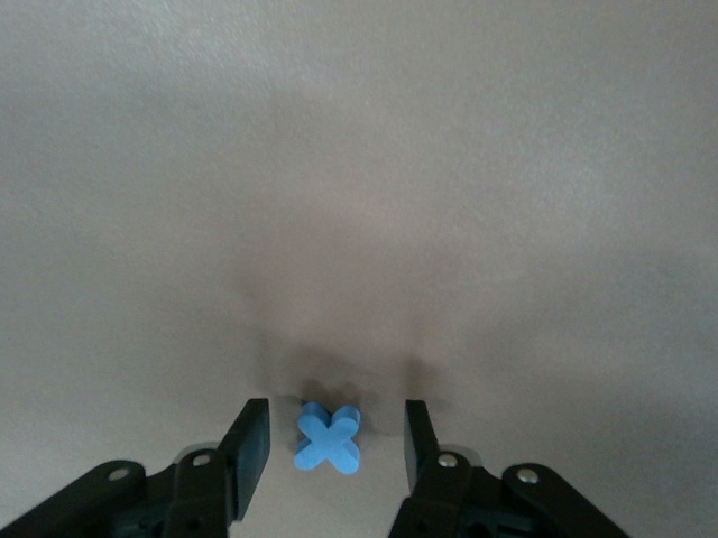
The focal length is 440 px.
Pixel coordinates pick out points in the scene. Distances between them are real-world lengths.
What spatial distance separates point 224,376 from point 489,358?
0.318 ft

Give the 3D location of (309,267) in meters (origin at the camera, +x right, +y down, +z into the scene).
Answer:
(-0.018, -0.002, 0.149)

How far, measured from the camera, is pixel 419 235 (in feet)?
0.47

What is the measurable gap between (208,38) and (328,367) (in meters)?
0.11

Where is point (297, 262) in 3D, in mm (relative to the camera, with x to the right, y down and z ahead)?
(-22, -4, 149)

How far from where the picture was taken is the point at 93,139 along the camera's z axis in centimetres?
14.1

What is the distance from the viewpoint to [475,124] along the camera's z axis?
0.443 feet

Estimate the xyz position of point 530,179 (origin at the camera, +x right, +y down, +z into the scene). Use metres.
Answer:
(0.054, -0.030, 0.139)

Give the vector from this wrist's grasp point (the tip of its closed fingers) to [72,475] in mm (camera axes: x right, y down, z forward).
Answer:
(-108, 20, 11)

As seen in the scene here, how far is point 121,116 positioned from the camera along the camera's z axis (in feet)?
0.45

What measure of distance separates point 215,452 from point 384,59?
4.88 inches

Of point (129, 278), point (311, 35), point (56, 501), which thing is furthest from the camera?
point (129, 278)

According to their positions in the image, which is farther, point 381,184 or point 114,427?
point 114,427

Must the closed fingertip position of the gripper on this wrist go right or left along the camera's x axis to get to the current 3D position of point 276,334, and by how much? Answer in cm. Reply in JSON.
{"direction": "left", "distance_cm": 2.0}

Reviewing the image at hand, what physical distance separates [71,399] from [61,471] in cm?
3.4

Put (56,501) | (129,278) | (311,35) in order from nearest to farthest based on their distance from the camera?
(56,501), (311,35), (129,278)

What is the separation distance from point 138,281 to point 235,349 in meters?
0.04

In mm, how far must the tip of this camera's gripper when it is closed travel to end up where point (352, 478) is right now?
20

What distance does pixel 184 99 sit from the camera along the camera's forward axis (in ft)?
0.45

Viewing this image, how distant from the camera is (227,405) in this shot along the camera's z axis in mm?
164

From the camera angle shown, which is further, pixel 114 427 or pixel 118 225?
pixel 114 427

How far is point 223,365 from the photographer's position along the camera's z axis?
0.16m

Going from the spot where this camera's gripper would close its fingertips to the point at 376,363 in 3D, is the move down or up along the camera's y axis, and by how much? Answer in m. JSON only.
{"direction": "up", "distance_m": 0.030}

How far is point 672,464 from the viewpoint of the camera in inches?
6.42

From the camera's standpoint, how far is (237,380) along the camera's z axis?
16.1 centimetres

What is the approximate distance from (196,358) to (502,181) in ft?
0.41
